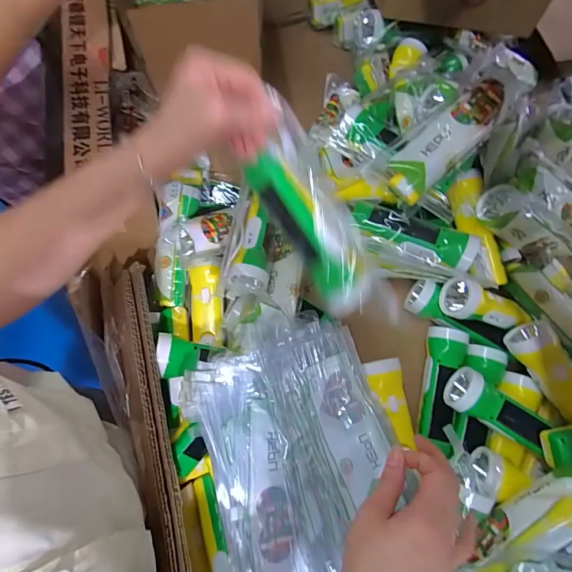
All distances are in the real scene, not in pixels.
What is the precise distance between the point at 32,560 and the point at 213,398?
206 mm

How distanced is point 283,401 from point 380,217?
10.63 inches

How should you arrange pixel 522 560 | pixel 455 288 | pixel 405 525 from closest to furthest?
pixel 405 525, pixel 522 560, pixel 455 288

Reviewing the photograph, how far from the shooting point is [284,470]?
38.0 centimetres

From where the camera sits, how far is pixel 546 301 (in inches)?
17.69

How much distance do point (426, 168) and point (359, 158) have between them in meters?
0.09

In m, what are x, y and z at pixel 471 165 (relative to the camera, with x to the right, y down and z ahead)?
(0.249, -0.162, 0.475)

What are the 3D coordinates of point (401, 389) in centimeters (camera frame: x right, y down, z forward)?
(14.7, 13.2, 45.1)

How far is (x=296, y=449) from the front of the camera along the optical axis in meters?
0.38

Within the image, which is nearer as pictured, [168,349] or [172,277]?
[168,349]

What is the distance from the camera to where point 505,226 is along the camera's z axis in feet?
1.46

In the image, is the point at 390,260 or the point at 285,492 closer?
the point at 285,492

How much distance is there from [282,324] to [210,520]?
238mm

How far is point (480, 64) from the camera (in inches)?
16.38

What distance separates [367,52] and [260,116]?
0.41 metres

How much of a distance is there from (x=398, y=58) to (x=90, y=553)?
2.341ft

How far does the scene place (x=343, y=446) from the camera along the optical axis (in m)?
0.41

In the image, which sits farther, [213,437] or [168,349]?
[168,349]

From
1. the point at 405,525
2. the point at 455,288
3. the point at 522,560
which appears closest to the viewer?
the point at 405,525

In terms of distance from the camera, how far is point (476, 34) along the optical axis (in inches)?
21.83

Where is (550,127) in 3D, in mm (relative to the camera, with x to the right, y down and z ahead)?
(317, -190, 425)

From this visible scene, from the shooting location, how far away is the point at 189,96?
10.27 inches

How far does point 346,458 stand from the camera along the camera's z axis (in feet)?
1.33
